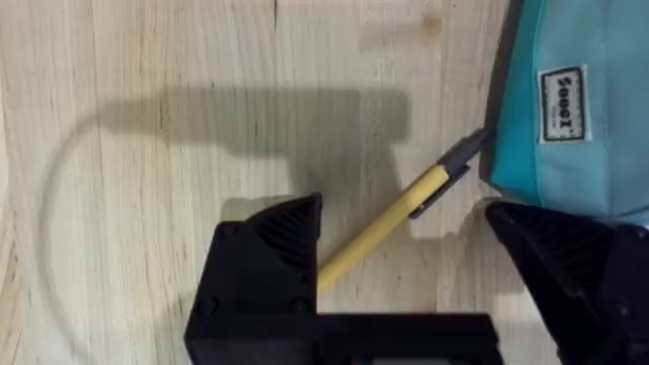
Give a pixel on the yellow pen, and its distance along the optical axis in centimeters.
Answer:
[390, 225], 20.3 centimeters

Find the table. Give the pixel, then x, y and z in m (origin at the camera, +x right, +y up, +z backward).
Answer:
(152, 203), at (-0.089, -0.009, -0.195)

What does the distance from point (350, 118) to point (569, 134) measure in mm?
104

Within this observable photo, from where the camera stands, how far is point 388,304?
214mm

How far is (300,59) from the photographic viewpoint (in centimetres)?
19.7

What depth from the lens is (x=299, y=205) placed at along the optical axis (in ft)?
0.582

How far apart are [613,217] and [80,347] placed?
0.884 feet

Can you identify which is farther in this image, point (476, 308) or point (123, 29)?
point (476, 308)

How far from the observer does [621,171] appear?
6.05 inches

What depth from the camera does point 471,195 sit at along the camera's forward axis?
0.700 ft

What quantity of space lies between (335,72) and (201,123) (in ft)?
0.249

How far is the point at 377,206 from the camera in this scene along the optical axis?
0.681 feet

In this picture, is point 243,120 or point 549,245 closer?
point 549,245

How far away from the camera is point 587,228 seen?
0.169 m

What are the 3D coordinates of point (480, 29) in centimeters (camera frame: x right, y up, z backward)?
(8.8, 8.7, -20.6)

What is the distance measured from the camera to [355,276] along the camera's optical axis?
210mm

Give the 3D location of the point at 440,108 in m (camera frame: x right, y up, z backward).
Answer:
(0.067, 0.043, -0.207)

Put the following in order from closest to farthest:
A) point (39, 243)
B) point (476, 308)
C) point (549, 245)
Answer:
point (549, 245) → point (39, 243) → point (476, 308)

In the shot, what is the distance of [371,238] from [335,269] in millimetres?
26
